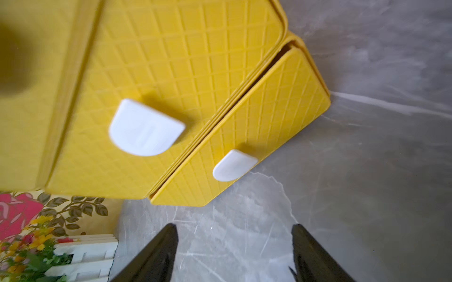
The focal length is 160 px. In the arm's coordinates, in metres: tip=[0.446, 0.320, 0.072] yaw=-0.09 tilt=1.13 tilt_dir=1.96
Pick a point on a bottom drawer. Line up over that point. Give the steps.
Bottom drawer: pixel (246, 122)
Going straight down, the gripper lands at: (279, 231)
Gap right in the picture: about 0.015 m, ignoring height (the point only appears left of the landing spot because of the viewpoint)
Gap up in the picture: about 0.067 m
Picture right, in the arm's axes = (cos(yaw), sin(yaw)) = (cos(-0.09), sin(-0.09)) = (0.996, -0.090)
Picture up, in the arm's axes = (-sin(yaw), cos(yaw)) = (0.090, 0.996)
Move = gap right * picture right + gap up * picture up = 0.015 * (0.996, -0.090) + 0.067 * (0.090, 0.996) = (0.021, 0.065) m
Goal = tip + move = (0.446, 0.320) + (0.021, 0.065) = (0.467, 0.385) m
Length of the move = sqrt(0.021^2 + 0.065^2) = 0.068 m
Lined up before the move (within 0.02 m)? 0.068 >= 0.02, so no
